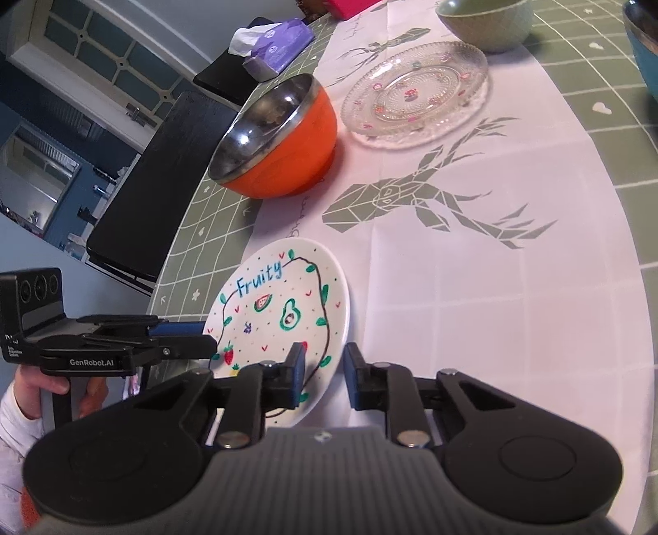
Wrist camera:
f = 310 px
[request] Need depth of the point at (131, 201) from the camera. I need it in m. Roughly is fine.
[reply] 0.45m or so.
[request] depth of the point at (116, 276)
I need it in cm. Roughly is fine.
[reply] Its depth is about 151cm.
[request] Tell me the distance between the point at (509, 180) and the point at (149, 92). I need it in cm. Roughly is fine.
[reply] My estimate is 194cm.
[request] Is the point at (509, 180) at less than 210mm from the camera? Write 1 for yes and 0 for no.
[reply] 1
